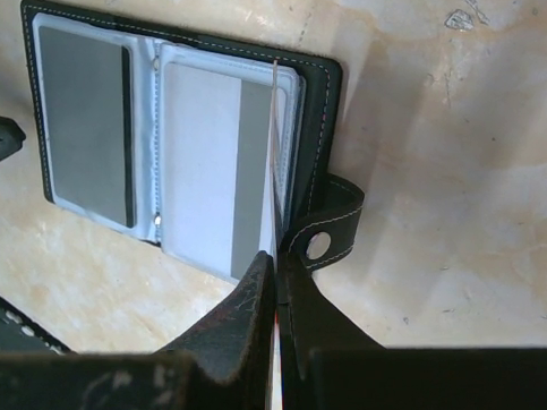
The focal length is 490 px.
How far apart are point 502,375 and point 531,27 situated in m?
0.130

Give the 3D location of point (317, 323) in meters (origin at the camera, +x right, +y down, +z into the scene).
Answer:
(0.008, 0.021, 0.089)

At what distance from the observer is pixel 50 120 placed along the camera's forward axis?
237 millimetres

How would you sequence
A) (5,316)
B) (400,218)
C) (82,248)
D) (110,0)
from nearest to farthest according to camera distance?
(400,218), (110,0), (82,248), (5,316)

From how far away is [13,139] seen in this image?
0.241 metres

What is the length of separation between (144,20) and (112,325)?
0.586 ft

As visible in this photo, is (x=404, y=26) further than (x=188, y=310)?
No

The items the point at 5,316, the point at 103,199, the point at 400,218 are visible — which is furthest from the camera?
the point at 5,316

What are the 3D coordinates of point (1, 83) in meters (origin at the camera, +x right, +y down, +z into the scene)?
(-0.143, -0.064, 0.262)

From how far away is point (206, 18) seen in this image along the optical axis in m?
0.185

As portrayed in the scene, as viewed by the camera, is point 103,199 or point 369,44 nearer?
point 369,44

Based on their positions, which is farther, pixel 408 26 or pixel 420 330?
pixel 420 330

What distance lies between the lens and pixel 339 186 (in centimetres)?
17.9

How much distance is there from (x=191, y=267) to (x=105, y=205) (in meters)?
0.051

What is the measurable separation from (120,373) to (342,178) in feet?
0.500

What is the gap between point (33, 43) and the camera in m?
0.224

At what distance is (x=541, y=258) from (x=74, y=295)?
25.7 centimetres

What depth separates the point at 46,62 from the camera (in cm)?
22.3

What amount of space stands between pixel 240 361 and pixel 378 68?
11.7cm

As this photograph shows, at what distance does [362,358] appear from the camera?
1.32 inches

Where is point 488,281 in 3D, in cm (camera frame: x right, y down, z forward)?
(7.4, 2.6, 16.6)

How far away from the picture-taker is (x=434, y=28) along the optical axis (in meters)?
0.145

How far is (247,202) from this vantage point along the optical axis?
194 millimetres
